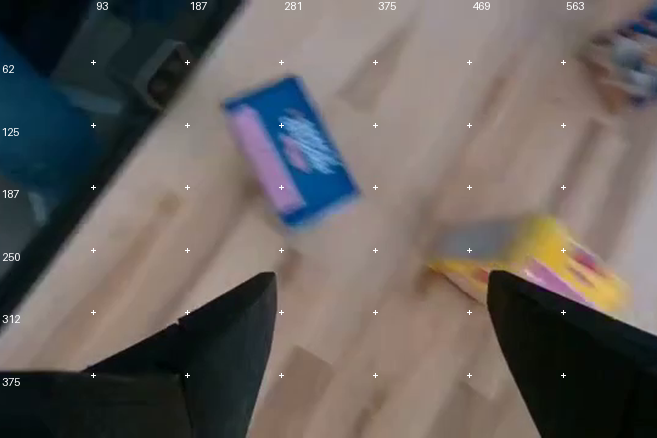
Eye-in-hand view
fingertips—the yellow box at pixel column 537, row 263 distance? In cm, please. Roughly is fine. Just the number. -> 15
